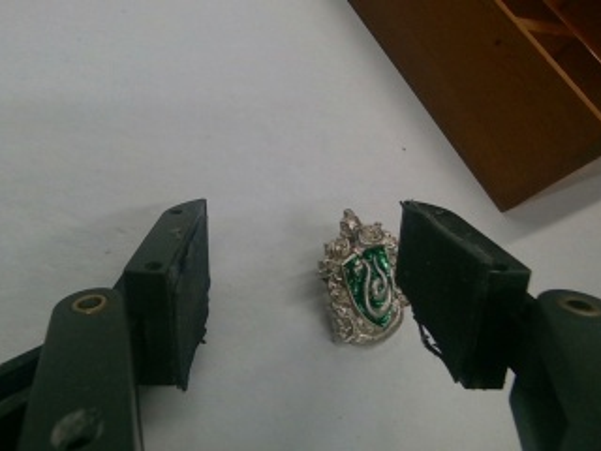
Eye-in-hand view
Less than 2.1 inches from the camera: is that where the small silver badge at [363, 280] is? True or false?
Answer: false
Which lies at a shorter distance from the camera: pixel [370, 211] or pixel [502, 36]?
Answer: pixel [370, 211]
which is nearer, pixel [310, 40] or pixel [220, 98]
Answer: pixel [220, 98]
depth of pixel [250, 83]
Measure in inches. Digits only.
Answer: 6.2
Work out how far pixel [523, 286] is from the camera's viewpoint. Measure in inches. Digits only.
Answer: 2.7
